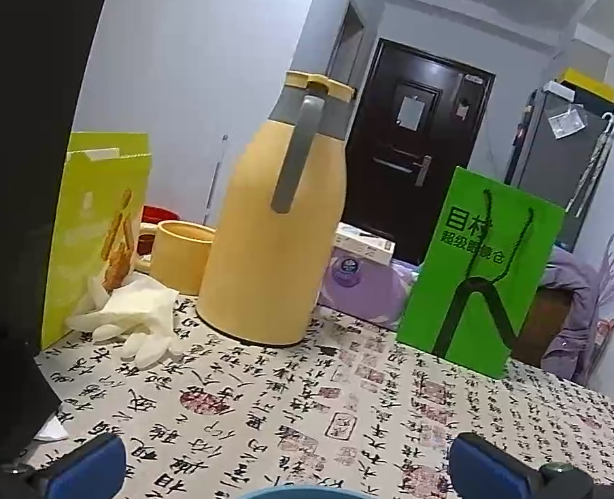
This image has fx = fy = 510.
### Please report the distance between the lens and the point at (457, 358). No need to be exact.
0.73 m

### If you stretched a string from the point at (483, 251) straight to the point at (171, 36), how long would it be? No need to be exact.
2.87 m

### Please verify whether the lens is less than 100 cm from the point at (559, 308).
No

